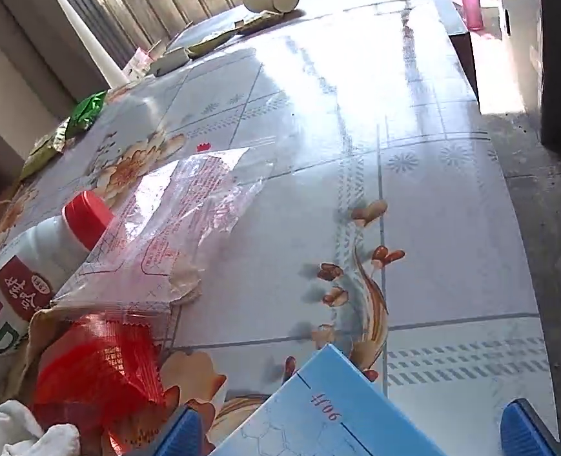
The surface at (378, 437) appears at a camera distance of 0.092 metres.
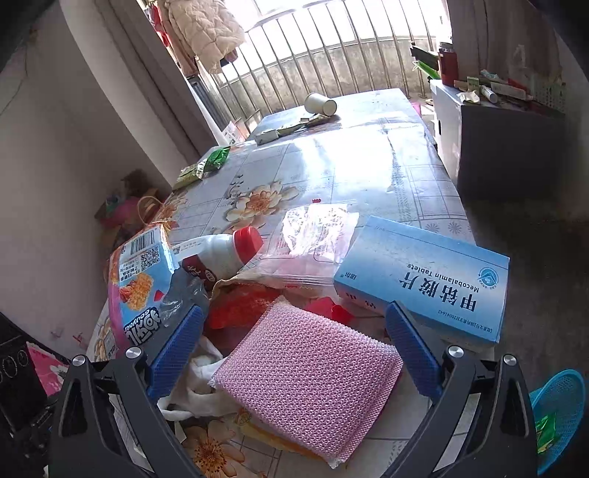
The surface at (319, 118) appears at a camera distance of 0.539 metres.
